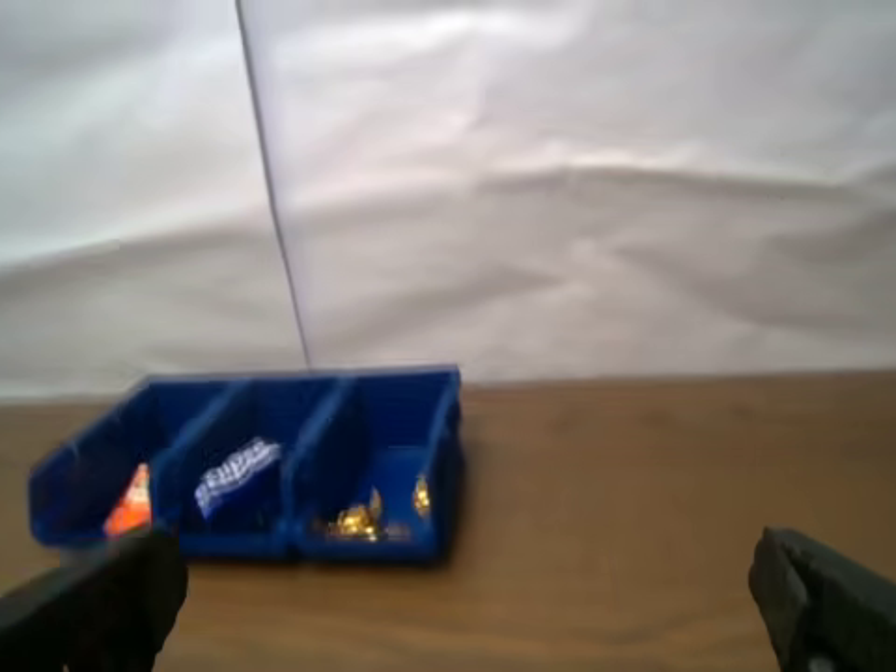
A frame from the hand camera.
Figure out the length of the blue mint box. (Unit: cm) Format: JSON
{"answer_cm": 30.9}

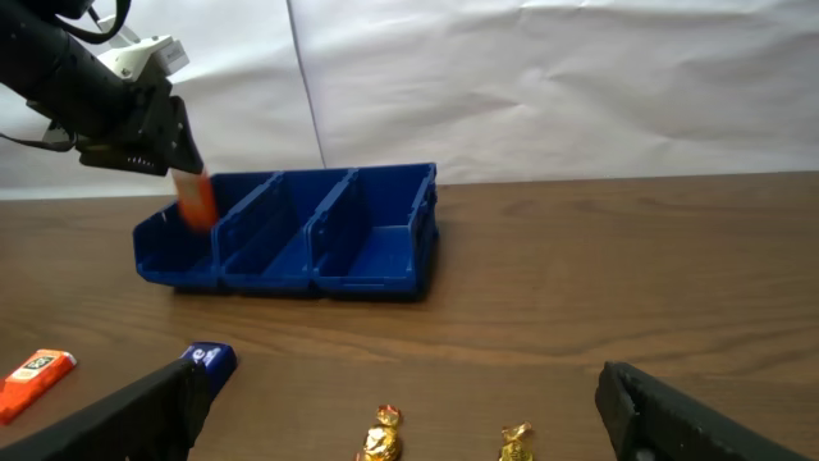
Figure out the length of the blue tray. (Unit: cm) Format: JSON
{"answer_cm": 31.1}

